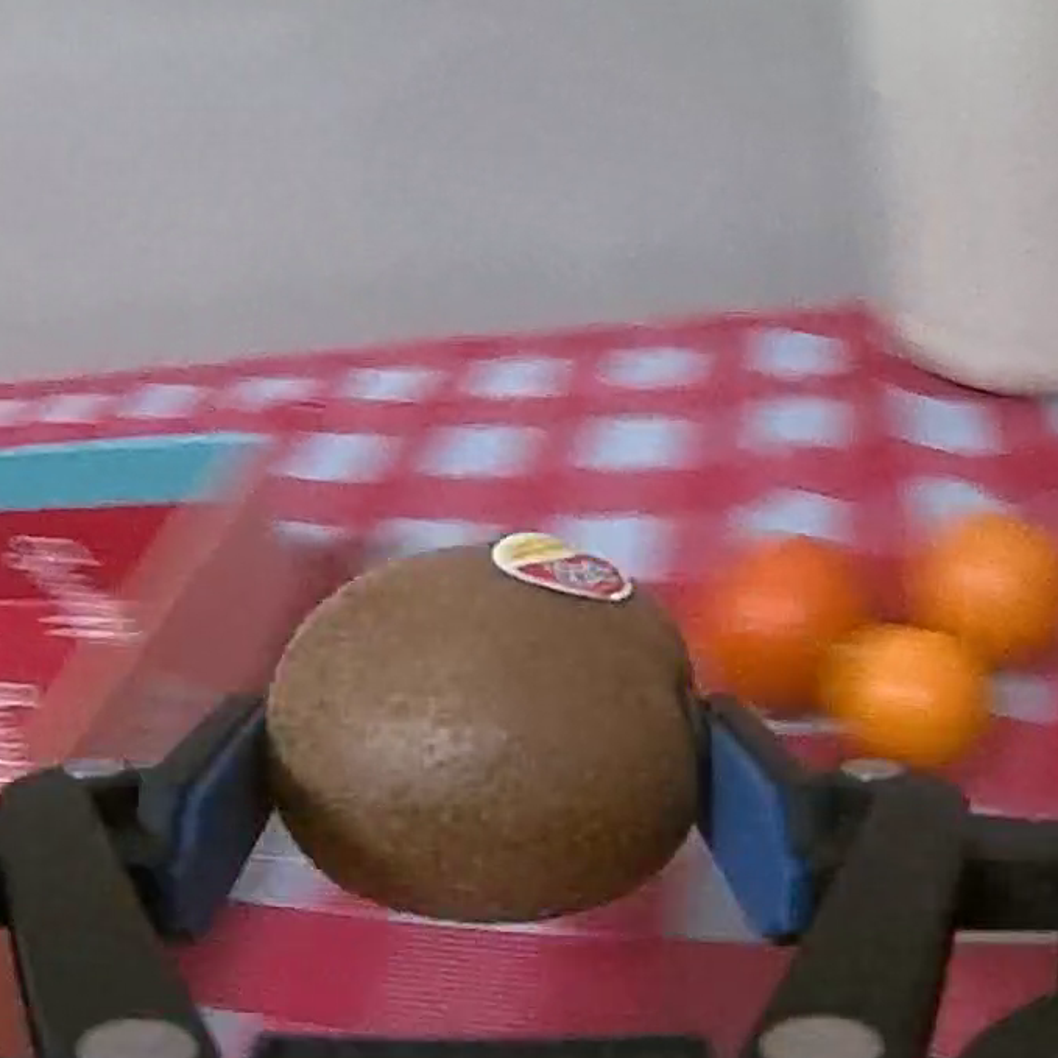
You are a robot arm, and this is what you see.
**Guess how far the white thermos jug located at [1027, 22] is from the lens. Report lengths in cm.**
I'd estimate 30.6 centimeters.

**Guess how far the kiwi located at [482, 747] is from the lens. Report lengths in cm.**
I'd estimate 11.3 centimeters.

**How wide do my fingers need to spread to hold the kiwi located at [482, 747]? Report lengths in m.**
Around 0.046 meters, I'd say.

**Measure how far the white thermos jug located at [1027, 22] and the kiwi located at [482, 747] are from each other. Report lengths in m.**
They're about 0.298 meters apart.

